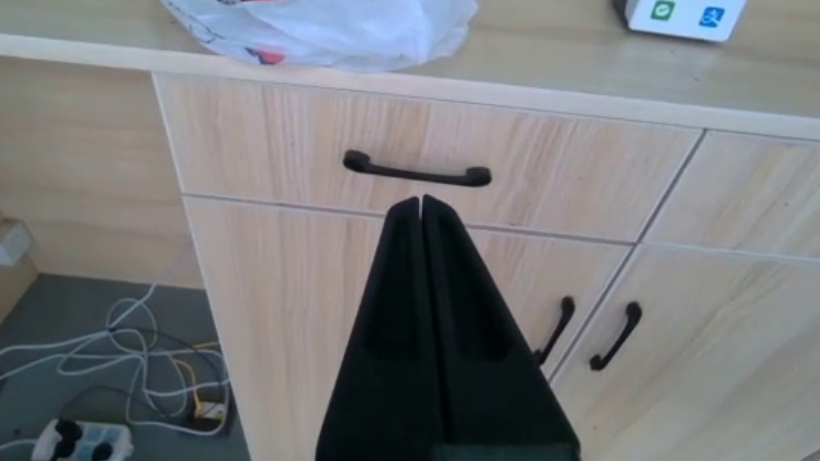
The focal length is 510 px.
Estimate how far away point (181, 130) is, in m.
0.43
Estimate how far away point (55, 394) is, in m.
1.14
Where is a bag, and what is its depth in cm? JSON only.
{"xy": [380, 25], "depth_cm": 31.4}
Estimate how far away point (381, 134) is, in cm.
41.9
